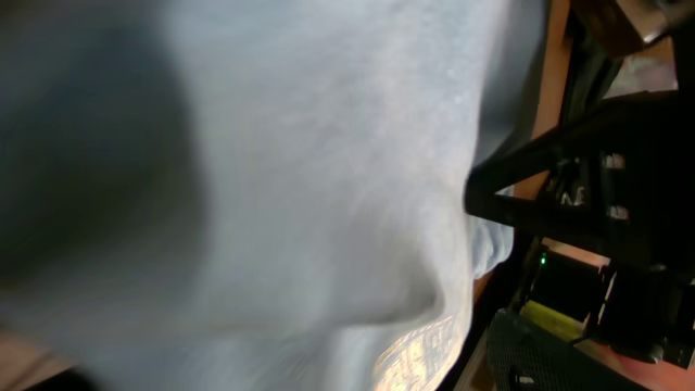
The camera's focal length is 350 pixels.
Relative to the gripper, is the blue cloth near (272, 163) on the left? yes
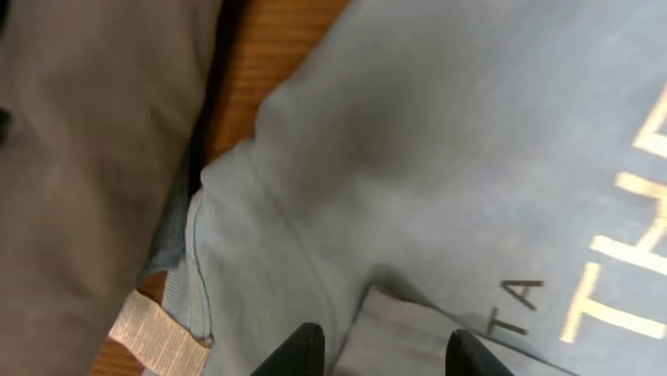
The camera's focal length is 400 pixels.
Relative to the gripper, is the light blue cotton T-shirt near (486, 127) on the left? no
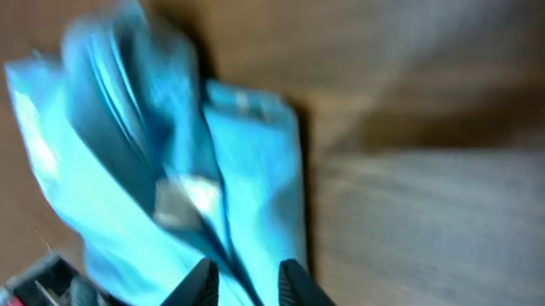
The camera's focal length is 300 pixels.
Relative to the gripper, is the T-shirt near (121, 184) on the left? yes
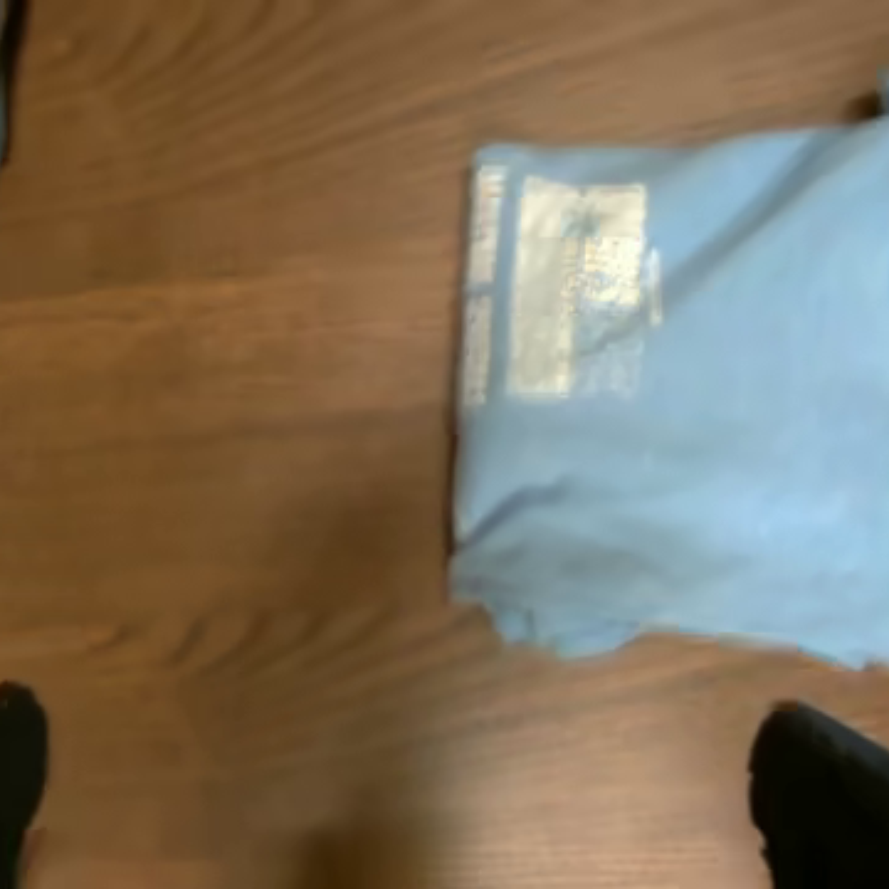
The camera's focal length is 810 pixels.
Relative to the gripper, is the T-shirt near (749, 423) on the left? no
